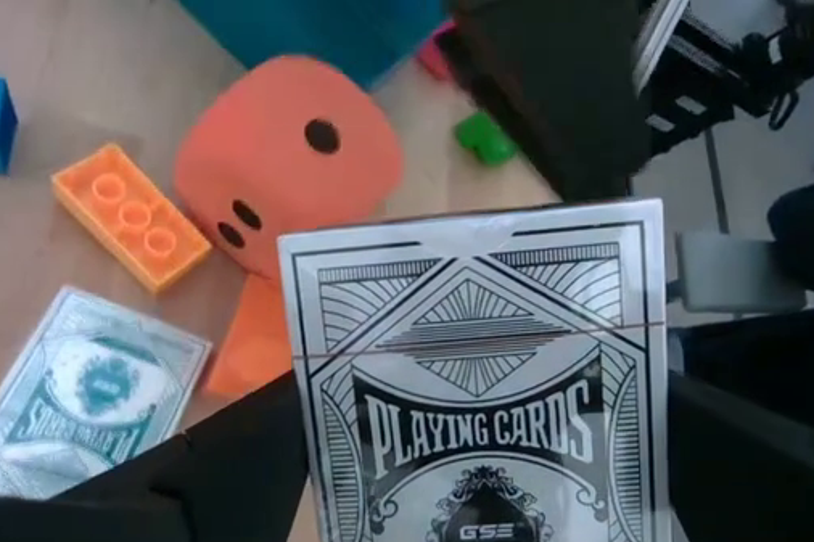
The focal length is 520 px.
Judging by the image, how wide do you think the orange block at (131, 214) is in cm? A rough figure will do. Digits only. 3
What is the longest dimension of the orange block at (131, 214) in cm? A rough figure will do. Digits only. 7
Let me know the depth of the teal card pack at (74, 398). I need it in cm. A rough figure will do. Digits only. 21
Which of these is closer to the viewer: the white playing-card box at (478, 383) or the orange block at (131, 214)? white playing-card box
